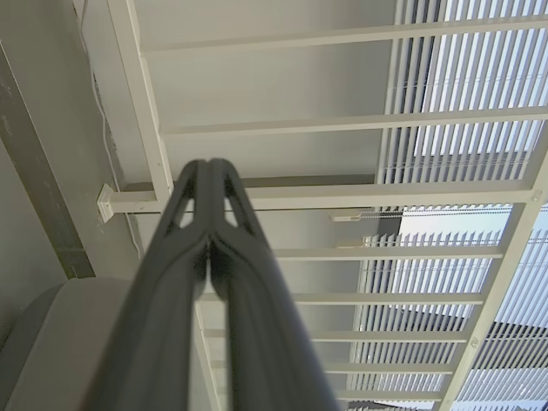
Q: Looking at this photo, what's the depth of the spot at <270, 199>? Roughly is fine.
A: 1004 mm.
Q: Say the depth of the spot at <129, 68>. Roughly is fine.
A: 736 mm.
Q: closer to camera: the spot at <358, 392> or the spot at <357, 70>?
A: The spot at <357, 70>.
Q: Depth comparison between the spot at <346, 299> and the spot at <487, 80>: which is farther?
A: The spot at <346, 299>.
Q: How far back from the lens is the spot at <373, 20>? Roughly is fine.
A: 950 mm.
